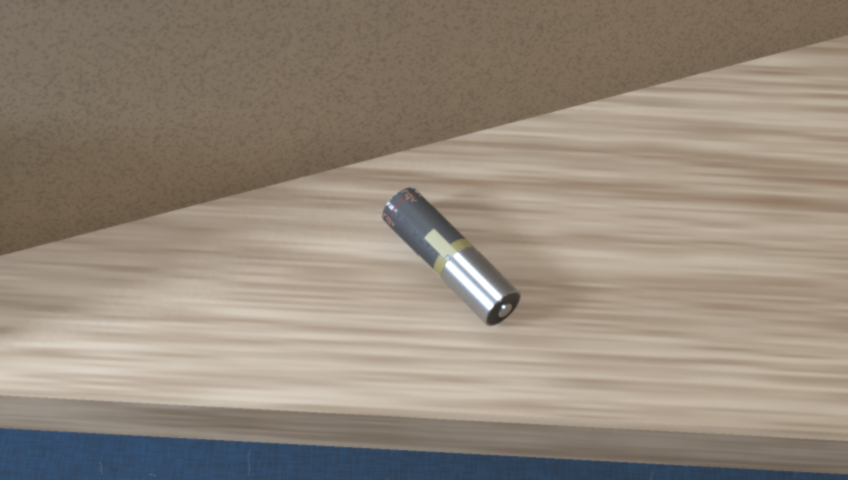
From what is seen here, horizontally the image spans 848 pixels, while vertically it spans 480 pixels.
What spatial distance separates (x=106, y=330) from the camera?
0.64 metres

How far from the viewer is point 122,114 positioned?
615 millimetres

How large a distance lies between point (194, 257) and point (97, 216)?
0.139 ft

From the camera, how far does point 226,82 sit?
0.62m

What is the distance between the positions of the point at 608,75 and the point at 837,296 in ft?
0.44

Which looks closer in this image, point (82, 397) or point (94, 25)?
point (94, 25)

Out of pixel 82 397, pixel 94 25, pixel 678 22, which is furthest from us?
pixel 678 22

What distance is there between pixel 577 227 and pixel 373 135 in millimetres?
92

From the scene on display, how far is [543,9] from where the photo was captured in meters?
0.65

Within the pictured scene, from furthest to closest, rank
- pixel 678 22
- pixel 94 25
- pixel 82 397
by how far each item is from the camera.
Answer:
pixel 678 22 → pixel 82 397 → pixel 94 25

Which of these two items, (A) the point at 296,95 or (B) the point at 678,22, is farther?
(B) the point at 678,22

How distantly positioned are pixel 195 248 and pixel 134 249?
0.081 feet

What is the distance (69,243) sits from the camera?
66.0cm

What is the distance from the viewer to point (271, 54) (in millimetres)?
616

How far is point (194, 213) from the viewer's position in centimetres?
66.9

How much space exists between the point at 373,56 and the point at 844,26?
225 millimetres

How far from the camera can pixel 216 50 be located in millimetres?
604

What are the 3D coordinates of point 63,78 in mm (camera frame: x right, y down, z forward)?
(-130, -58, 590)

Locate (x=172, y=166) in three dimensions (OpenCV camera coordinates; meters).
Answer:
(-0.100, -0.029, 0.648)

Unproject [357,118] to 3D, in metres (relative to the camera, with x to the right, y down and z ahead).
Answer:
(-0.027, -0.049, 0.662)

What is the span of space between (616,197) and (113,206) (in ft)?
0.67

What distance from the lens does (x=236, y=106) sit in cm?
63.2
